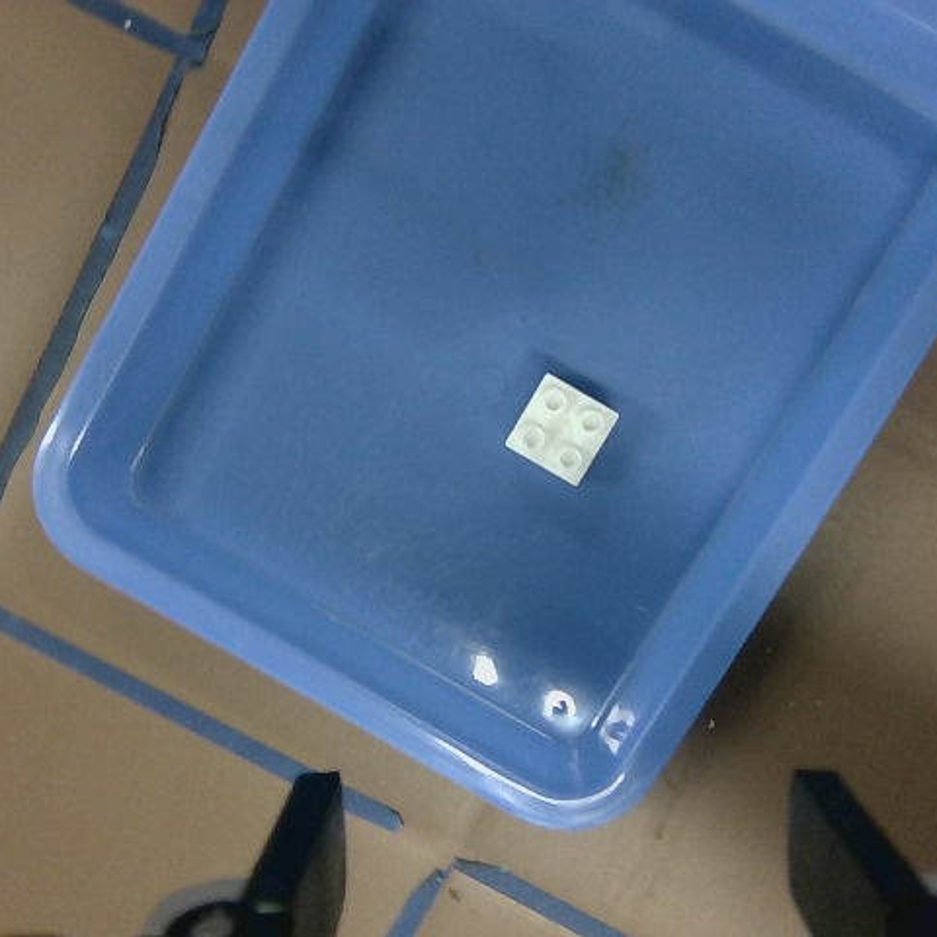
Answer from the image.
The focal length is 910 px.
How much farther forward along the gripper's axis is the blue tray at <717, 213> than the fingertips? 8.2 in.
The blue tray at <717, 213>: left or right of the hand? Right.
